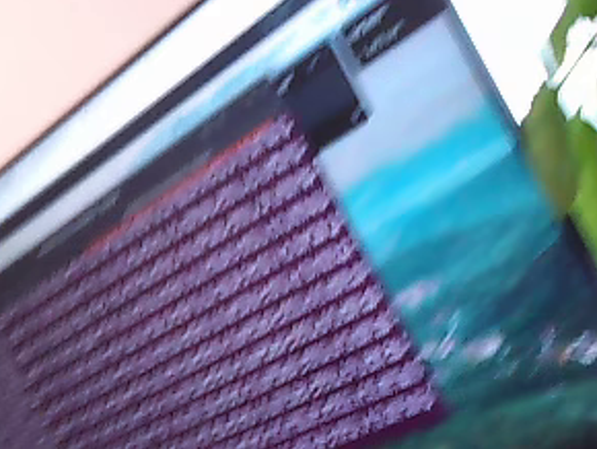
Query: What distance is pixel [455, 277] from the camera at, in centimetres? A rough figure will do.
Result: 48 centimetres
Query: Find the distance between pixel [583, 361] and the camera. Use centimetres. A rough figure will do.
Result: 46 centimetres
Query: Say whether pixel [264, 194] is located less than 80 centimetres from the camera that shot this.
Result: yes
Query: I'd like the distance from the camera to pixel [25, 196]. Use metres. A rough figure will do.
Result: 0.61 metres
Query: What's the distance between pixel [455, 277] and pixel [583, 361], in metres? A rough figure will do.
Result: 0.07 metres
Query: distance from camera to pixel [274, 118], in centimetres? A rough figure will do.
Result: 52 centimetres
